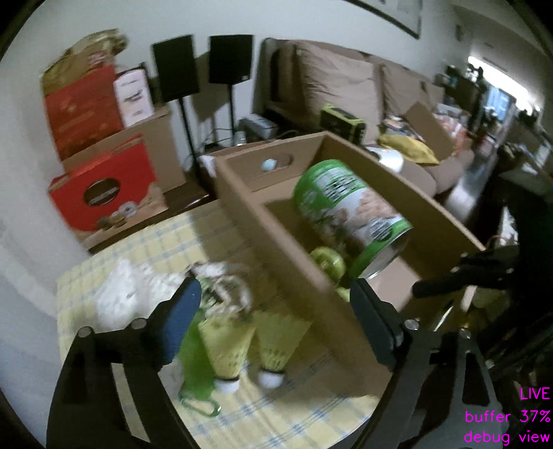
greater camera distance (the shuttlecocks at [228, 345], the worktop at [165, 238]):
worktop
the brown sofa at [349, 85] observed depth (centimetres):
83.6
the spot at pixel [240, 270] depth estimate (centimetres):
25.2
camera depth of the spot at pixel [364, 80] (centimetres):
88.7
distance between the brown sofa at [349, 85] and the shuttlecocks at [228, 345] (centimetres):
110.0
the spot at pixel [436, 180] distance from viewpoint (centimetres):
88.9
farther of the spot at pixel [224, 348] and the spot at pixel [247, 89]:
spot at pixel [247, 89]
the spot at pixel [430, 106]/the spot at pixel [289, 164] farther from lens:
spot at pixel [430, 106]
